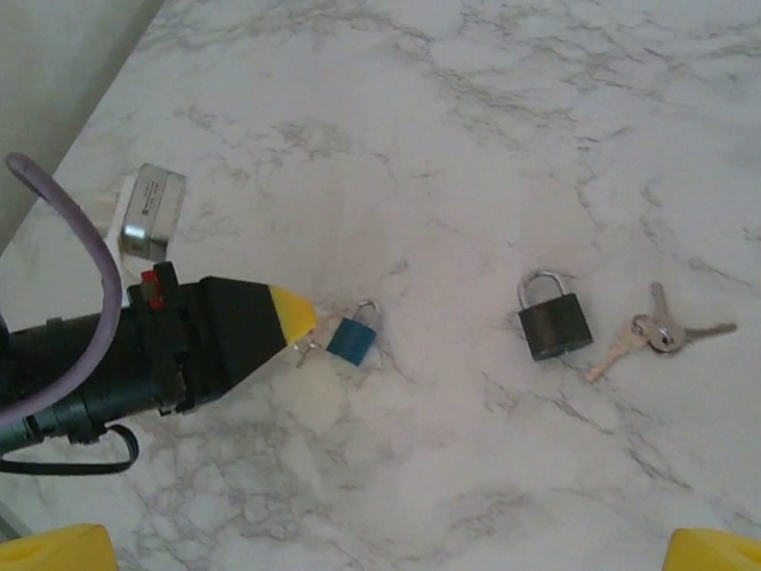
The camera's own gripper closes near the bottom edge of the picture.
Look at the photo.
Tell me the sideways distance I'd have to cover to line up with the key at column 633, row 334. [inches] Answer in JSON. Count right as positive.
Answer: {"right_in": 4.9}
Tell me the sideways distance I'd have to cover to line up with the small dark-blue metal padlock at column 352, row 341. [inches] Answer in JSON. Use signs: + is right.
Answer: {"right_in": -0.9}
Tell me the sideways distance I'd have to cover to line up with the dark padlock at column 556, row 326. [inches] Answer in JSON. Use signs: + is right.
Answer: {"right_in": 3.4}
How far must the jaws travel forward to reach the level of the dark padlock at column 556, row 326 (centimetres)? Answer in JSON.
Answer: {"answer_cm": 19.6}
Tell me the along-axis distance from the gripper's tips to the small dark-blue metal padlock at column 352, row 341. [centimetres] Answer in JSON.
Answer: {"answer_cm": 23.8}
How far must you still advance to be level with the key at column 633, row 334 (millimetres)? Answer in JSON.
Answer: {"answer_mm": 189}
